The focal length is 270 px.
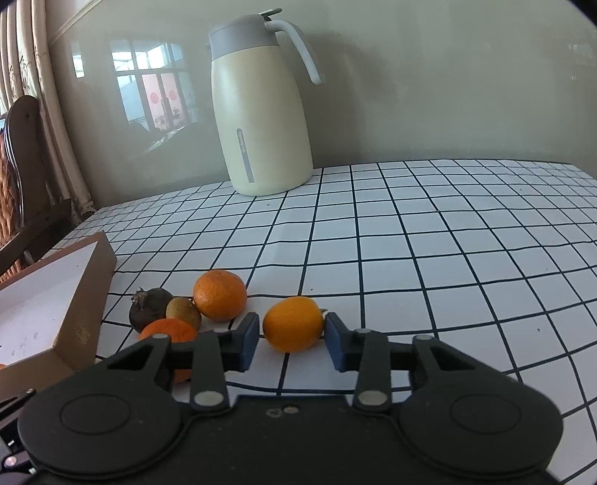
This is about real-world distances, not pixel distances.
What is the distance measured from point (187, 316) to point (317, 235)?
15.2cm

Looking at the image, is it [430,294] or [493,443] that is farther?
[430,294]

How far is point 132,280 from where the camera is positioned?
274 mm

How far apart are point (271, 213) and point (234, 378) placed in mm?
230

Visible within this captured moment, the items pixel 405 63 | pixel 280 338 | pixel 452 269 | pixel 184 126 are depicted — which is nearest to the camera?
pixel 280 338

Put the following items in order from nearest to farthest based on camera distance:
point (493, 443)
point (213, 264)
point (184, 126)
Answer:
point (493, 443) → point (213, 264) → point (184, 126)

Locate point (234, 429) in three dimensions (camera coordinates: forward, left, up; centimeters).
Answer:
(4.7, 1.2, -3.6)

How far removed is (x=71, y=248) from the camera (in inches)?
11.28

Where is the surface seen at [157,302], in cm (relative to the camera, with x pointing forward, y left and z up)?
(19.5, 10.5, -3.8)

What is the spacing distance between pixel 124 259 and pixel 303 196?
259mm

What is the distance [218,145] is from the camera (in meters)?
0.50

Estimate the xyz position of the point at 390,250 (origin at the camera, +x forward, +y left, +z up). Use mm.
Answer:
(235, -87, 3)

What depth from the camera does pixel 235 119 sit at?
34.2cm

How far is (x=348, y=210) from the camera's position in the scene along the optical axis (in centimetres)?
31.2

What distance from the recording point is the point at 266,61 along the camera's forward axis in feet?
1.00

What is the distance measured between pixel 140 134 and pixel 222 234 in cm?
39.6

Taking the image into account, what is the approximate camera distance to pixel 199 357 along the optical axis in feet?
0.24

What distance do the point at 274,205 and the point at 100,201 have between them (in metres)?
0.58

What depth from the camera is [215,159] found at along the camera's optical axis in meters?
0.52

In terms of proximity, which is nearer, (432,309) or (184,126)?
(432,309)

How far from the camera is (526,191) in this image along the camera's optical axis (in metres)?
0.28

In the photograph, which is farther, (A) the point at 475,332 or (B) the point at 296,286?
(B) the point at 296,286

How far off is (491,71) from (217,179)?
23.26 inches
